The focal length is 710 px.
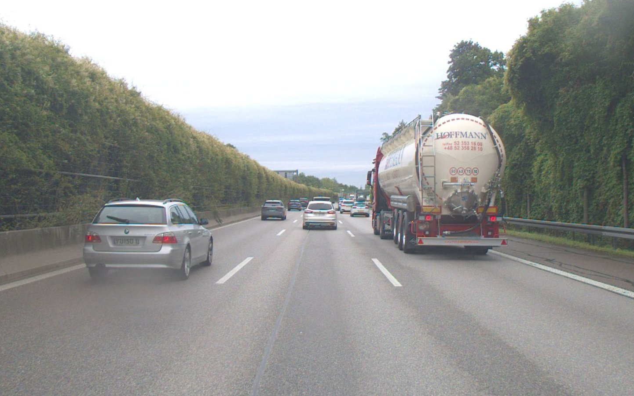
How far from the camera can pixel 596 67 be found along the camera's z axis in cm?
2553

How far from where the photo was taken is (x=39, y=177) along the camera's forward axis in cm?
1609

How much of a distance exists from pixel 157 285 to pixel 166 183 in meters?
18.7

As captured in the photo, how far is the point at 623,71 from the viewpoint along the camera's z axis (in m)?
24.8

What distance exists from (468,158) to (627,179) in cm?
1103

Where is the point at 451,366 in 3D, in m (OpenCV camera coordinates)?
(1.26, 1.51, 6.64)

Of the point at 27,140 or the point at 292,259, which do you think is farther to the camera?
the point at 292,259

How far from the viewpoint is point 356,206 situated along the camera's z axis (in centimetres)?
6674

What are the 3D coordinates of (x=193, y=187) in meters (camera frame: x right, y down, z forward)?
(-6.01, -0.51, 34.77)

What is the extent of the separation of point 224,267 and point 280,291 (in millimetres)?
4222

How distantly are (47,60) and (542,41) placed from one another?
20.0 meters

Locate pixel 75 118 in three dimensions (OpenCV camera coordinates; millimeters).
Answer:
(-6248, -1948, 18531)

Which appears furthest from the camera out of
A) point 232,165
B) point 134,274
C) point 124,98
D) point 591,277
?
point 232,165

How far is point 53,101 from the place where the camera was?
16.8 m

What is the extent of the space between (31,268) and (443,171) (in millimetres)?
9631

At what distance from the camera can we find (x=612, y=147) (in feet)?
86.3

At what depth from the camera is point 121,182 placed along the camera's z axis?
23600mm

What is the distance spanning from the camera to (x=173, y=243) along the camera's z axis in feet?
38.7

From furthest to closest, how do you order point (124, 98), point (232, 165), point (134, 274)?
point (232, 165) → point (124, 98) → point (134, 274)

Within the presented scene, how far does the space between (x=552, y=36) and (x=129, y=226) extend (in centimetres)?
2205

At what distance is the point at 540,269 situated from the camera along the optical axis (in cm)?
1632

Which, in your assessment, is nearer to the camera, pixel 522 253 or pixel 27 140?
pixel 27 140

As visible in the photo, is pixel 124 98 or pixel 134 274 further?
pixel 124 98
